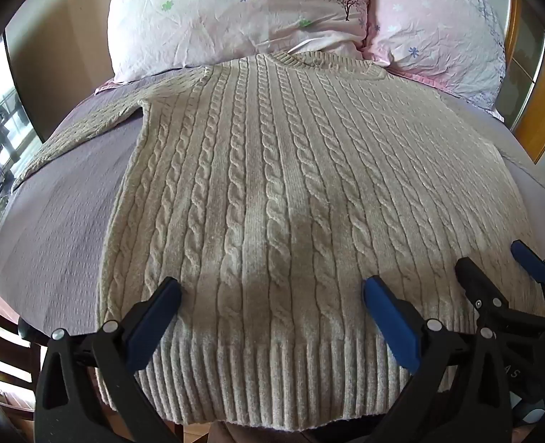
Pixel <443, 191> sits 15.4 cm from the camera.
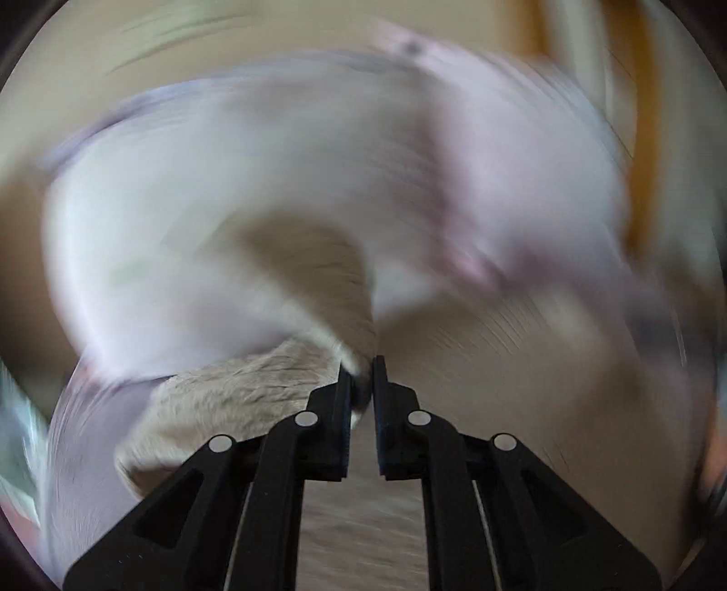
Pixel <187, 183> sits 23.2 cm from the camera.
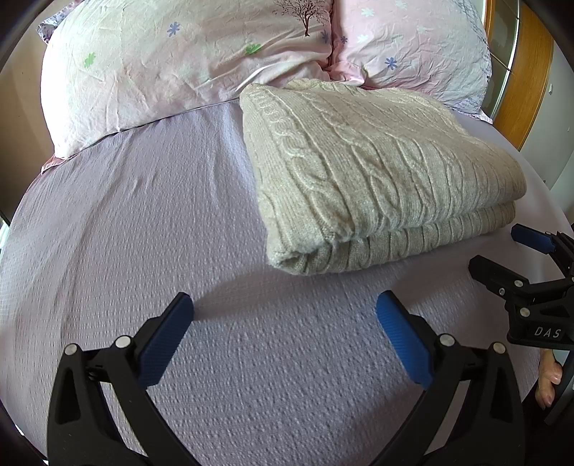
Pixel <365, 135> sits 11.1 cm from the camera.
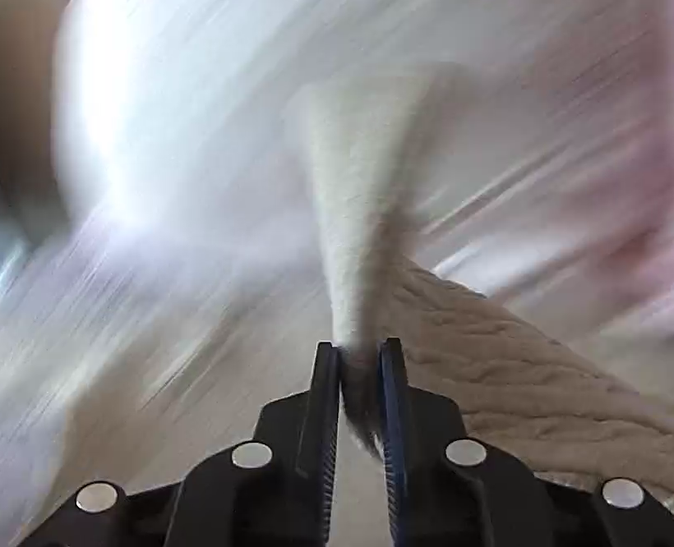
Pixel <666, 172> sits 22.5 cm from the camera.
